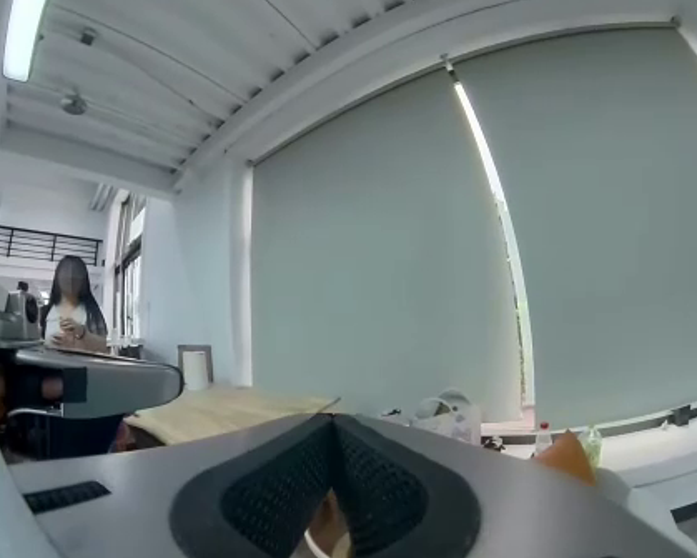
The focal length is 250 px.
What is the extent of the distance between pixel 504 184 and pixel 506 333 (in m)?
0.70

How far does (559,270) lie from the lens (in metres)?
0.93

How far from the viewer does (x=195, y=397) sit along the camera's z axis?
120.5 cm

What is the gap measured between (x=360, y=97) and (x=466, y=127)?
747 millimetres

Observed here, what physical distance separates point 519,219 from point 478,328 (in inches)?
21.34

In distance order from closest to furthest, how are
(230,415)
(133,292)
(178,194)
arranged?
(230,415) → (178,194) → (133,292)

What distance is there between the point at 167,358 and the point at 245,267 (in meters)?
1.57

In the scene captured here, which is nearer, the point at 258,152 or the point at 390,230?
the point at 390,230

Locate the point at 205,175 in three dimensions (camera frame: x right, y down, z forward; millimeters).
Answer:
(-1383, -1027, 2174)

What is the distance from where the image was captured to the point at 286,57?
4.712ft

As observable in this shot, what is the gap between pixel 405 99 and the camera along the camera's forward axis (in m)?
1.40

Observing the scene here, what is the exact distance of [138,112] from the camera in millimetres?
1506

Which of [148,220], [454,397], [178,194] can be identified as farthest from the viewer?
[148,220]

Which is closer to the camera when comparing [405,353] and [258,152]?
[405,353]

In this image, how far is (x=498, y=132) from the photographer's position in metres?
1.10

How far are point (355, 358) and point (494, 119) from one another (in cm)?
151.0

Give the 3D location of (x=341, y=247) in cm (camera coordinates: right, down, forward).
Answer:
(-3.9, -19.2, 151.8)

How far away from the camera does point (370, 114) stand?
4.955 feet

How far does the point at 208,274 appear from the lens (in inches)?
75.22

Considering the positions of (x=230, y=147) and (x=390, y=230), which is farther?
(x=230, y=147)

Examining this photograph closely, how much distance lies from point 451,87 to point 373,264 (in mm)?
1158

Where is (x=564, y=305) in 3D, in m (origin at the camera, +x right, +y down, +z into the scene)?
(0.927, 0.103, 0.903)

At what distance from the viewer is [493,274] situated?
1.11m
